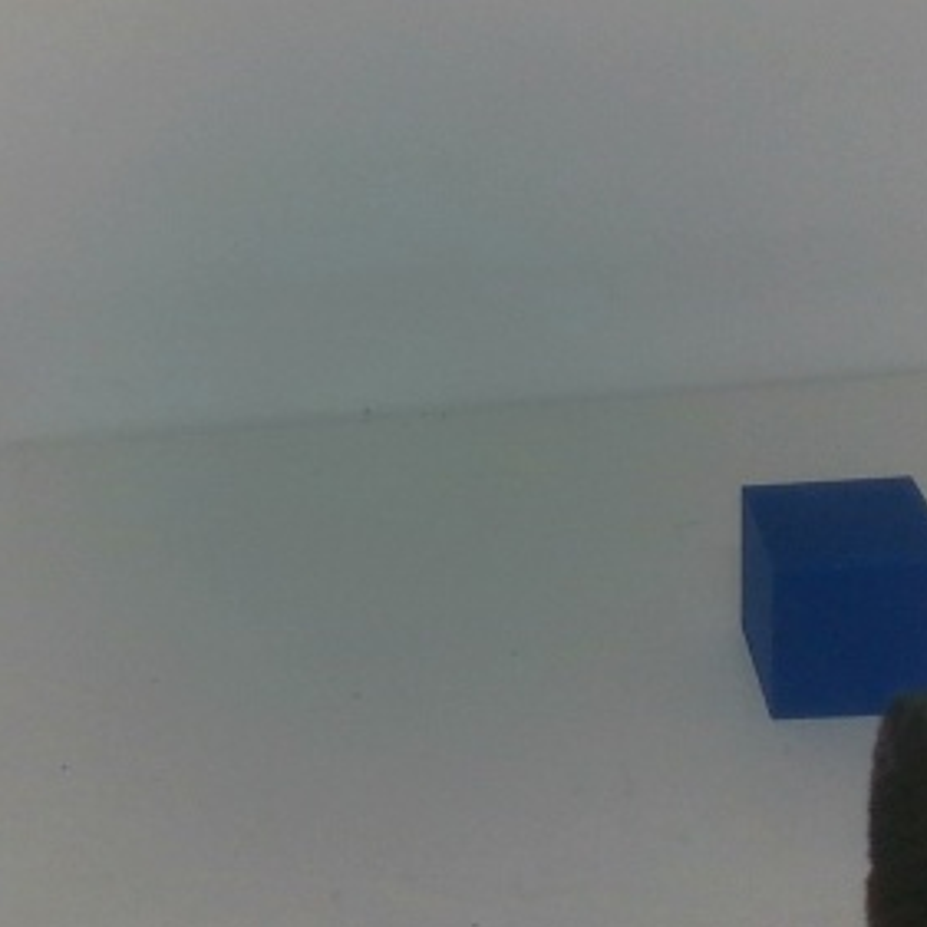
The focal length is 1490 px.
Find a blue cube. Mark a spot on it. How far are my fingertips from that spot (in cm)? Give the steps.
Where the fingertips would meet: pixel (415, 822), depth ≈ 11.9 cm
Blue cube: pixel (846, 545), depth ≈ 40.4 cm
Forward = object depth − fingertip depth = 40.4 − 11.9 = 28.5 cm
Right of the fingertips ≈ 12.6 cm
Down from the fingertips ≈ -0.1 cm
Straight-line distance = √(forward² + right² + down²) = √(28.5² + 12.6² + (-0.1)²) = 31.2 cm
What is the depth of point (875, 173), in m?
0.59
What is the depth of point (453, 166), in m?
0.59
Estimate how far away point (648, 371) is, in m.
0.63
